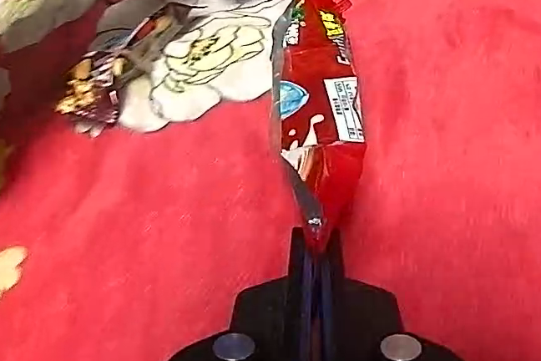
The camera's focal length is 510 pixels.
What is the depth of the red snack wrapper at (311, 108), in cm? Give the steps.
Physical size ≈ 2.3 cm
Edges: (275, 113), (359, 103)
Size in pixels = √((359 - 275)² + (113 - 103)²) = 85 px
Depth = focal length × physical size / size in pixels = 510 × 2.3 / 85 = 13.8 cm
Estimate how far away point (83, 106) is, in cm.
17.9
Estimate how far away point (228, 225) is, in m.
0.14
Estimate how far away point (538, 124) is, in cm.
14.0
